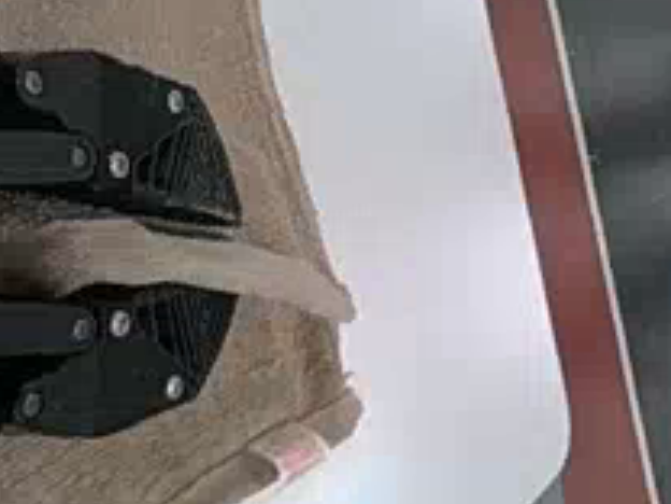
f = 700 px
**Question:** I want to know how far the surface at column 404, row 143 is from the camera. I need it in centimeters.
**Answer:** Looks like 43.8 cm.

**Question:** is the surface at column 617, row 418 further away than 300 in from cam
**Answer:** No

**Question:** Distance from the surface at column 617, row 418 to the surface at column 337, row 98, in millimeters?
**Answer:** Around 2976 mm.

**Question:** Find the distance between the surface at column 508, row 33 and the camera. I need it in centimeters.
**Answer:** It's about 273.8 cm away.

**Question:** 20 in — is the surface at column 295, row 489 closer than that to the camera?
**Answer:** Yes

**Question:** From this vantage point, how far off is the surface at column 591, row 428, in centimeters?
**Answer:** That's 274.5 cm.

